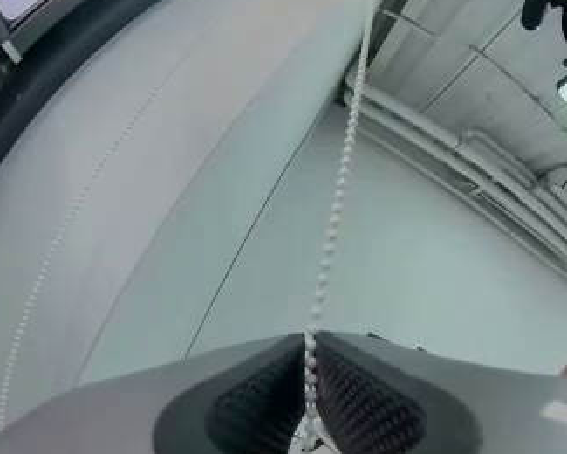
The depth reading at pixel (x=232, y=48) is 11.4 inches.
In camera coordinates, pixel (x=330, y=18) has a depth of 13.7 inches.
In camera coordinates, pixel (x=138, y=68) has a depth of 10.6 inches.
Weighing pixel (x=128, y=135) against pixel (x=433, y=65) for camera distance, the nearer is pixel (x=128, y=135).
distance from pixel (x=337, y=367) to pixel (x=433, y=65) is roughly 84.1 inches
